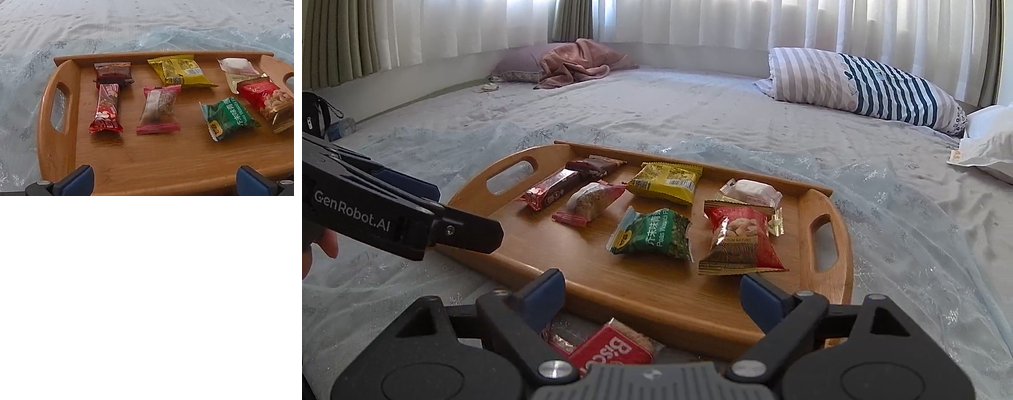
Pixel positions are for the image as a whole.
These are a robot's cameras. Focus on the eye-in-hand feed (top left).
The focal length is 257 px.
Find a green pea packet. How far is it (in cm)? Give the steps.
Location: (227, 118)
Edge pixels: (206, 123), (245, 108)
Apparent span = √((245 − 206)² + (123 − 108)²) = 42 px
True span ≈ 4.8 cm
Distance = focal length × true span ÷ apparent span = 257 × 4.8 ÷ 42 = 29.4 cm
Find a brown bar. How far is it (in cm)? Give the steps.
Location: (114, 72)
Edge pixels: (96, 74), (131, 74)
Apparent span = 131 − 96 = 35 px
True span ≈ 4.8 cm
Distance = focal length × true span ÷ apparent span = 257 × 4.8 ÷ 35 = 35.2 cm
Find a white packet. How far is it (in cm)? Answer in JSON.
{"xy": [237, 65], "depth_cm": 38.8}
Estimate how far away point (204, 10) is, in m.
0.741
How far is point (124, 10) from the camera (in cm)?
65.6
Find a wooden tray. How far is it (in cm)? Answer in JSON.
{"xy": [135, 168], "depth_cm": 23.9}
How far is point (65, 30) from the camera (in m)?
0.514
